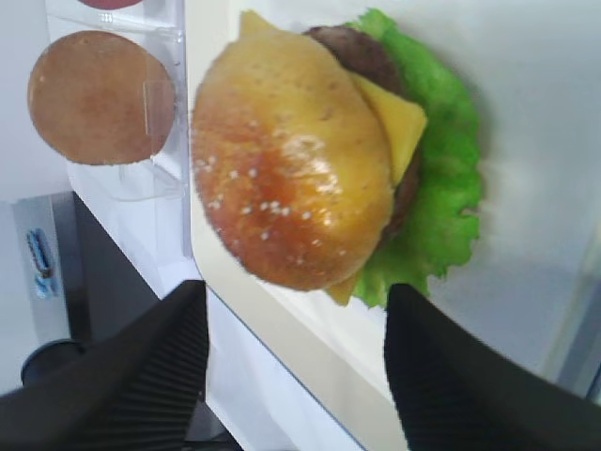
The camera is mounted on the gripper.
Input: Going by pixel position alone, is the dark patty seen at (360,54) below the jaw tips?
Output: no
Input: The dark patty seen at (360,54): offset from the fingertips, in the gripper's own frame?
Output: right 1.9 centimetres, up 6.1 centimetres and forward 5.2 centimetres
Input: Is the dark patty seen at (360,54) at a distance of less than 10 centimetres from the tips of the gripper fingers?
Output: yes
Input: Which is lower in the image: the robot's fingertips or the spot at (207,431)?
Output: the spot at (207,431)
